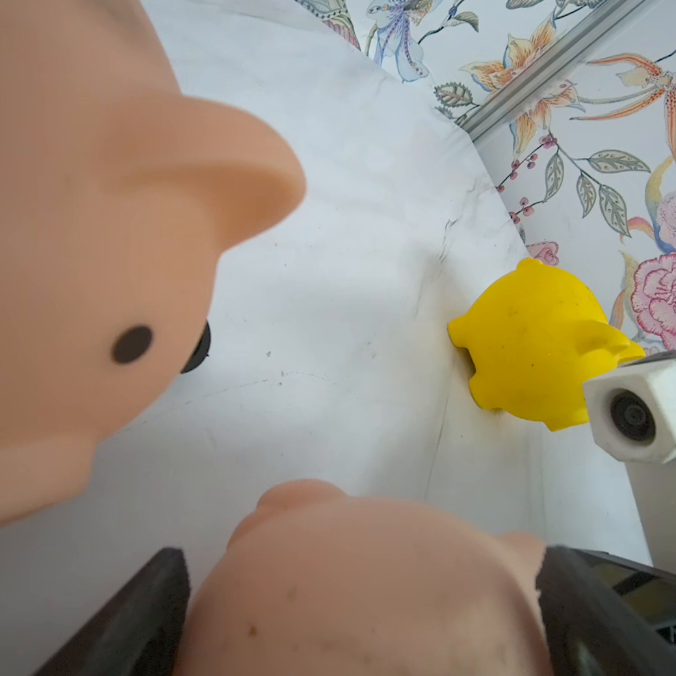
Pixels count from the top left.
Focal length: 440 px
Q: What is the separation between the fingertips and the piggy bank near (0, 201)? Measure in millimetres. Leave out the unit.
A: 89
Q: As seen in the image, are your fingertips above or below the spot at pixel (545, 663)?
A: above
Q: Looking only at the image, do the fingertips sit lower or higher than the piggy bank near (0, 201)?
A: lower
